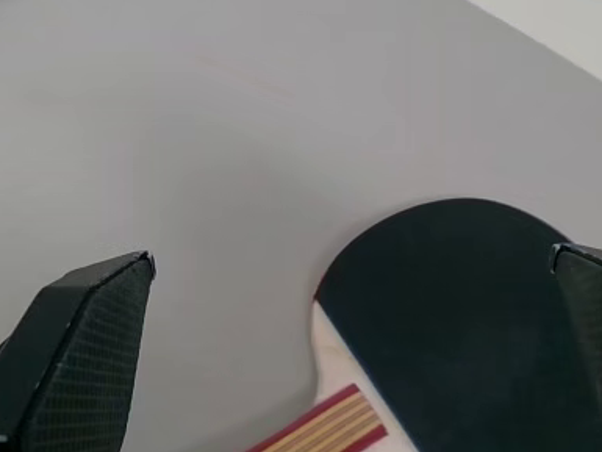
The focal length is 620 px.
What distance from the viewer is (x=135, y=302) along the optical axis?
3.88 inches

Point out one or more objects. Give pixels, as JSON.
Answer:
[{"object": "paddle", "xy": [468, 343]}]

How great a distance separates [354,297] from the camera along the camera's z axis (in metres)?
0.277

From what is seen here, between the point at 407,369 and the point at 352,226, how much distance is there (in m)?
0.088

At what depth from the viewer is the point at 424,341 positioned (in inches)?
10.72

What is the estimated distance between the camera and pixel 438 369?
0.875ft

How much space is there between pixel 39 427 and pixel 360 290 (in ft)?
0.735

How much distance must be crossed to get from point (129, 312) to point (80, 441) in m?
0.026

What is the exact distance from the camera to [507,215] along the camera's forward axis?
1.036 ft

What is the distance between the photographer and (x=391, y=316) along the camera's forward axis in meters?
0.276

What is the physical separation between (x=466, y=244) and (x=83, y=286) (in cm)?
24.7

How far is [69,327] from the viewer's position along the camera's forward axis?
7.2cm

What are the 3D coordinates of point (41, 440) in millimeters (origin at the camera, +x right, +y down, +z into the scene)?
(-26, 22, 63)

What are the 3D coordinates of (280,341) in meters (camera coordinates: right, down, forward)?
(-0.010, 0.053, 0.289)

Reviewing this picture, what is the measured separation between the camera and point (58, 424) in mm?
66
